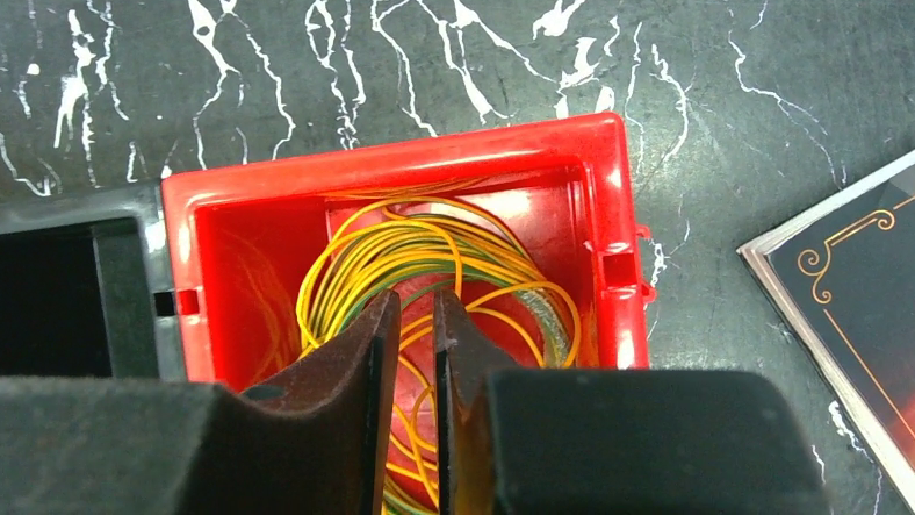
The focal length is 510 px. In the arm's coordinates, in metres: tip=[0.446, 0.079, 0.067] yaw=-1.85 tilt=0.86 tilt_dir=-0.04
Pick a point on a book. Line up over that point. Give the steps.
Book: at (840, 264)
Where the gripper would land: (453, 279)
Gap right in the image ≈ 0.126 m
Gap up in the image ≈ 0.009 m
Image right, in the arm's axes = (cos(yaw), sin(yaw)) = (cos(-1.85), sin(-1.85)) = (-0.276, -0.961)
Image up, in the arm's axes = (-sin(yaw), cos(yaw)) = (0.961, -0.276)
Move = gap right * image right + gap up * image up = 0.126 * (-0.276, -0.961) + 0.009 * (0.961, -0.276) = (-0.026, -0.124) m
New position = tip + move = (0.446, 0.079) + (-0.026, -0.124) = (0.420, -0.045) m
Distance to move = sqrt((-0.026)^2 + (-0.124)^2) = 0.127 m
Lined up to begin with (within 0.02 m)? 0.127 >= 0.02, so no
